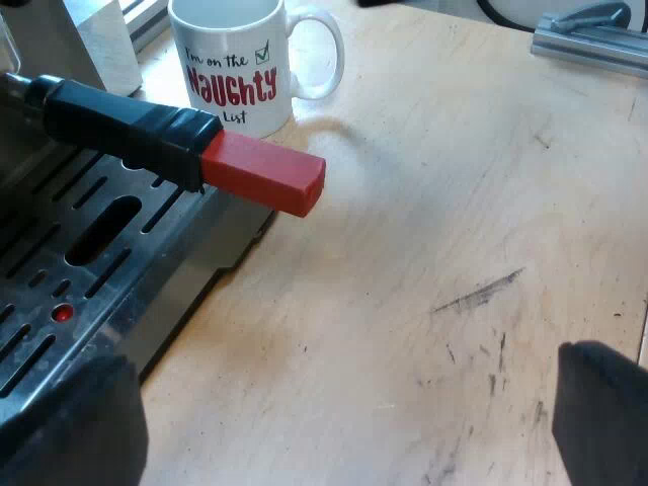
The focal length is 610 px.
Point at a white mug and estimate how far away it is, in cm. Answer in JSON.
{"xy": [230, 41], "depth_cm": 41.6}
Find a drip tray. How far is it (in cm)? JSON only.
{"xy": [111, 252], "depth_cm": 33.6}
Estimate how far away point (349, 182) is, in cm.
45.1
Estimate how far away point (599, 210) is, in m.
0.429
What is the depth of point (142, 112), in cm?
24.9
